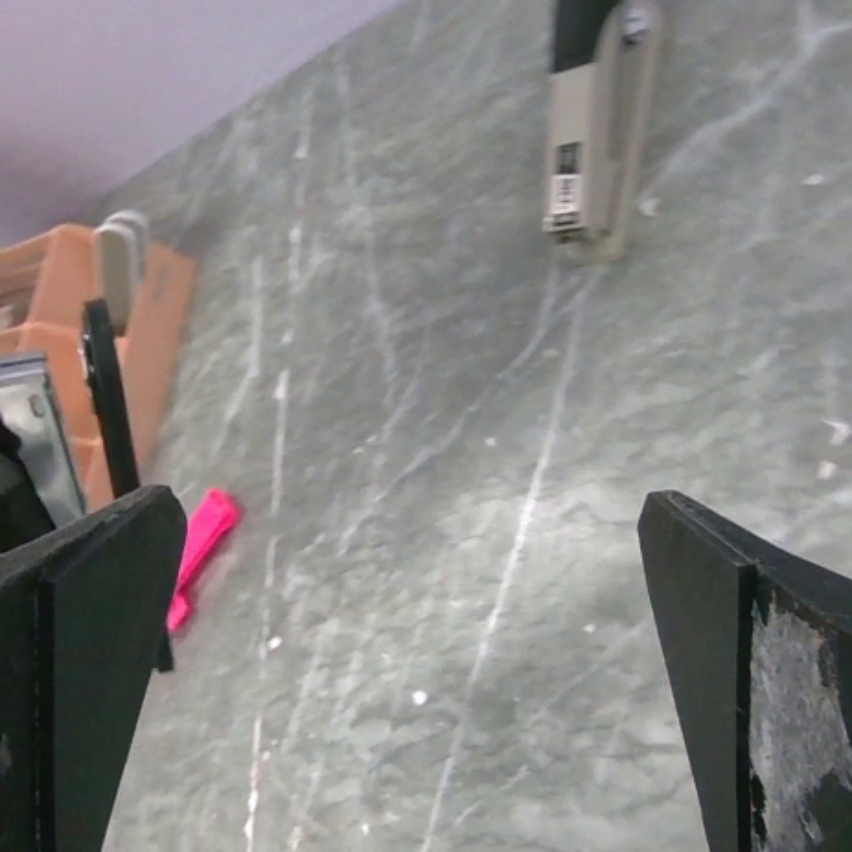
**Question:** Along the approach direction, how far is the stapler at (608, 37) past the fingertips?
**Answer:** About 30 cm along the axis.

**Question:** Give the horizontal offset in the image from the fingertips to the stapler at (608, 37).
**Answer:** Roughly 9 cm right for the stapler at (608, 37).

